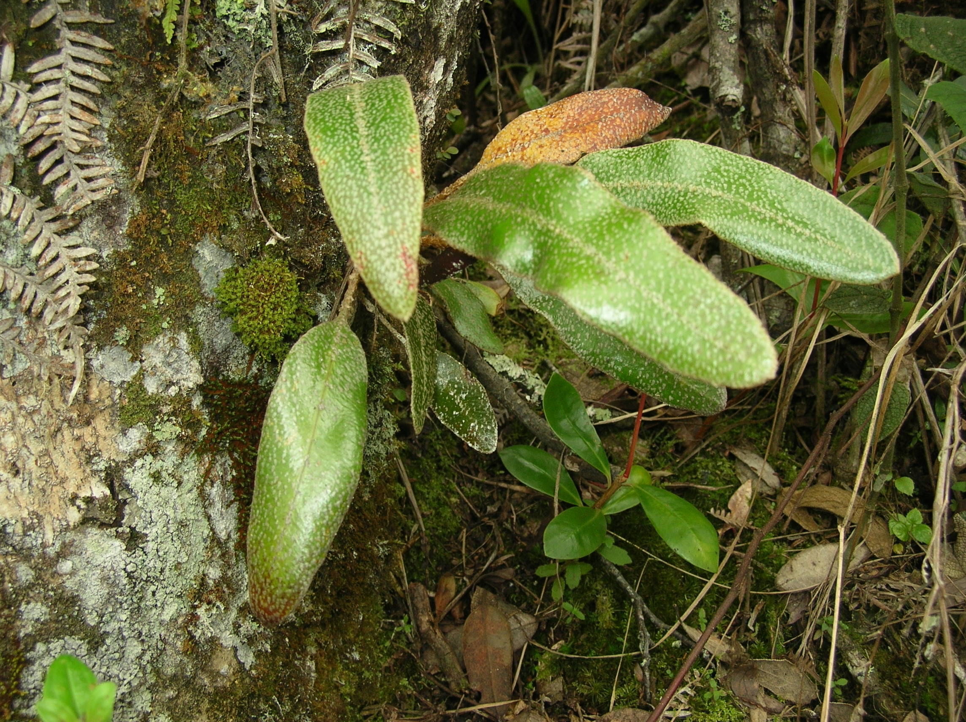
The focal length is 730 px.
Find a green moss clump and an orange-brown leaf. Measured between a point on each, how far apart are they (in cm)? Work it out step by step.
Green moss clump: at (265, 306), depth ≈ 22.5 cm
Orange-brown leaf: at (575, 126), depth ≈ 22.8 cm
Gap across the image ≈ 11.2 cm
Depth gap = 22.8 - 22.5 = 0.3 cm
Straight-line distance = √(gap across the image² + depth gap²) = √(11.2² + 0.3²) = 11.2 cm
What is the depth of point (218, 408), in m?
0.219
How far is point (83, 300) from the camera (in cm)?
20.2
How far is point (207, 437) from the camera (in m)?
0.217
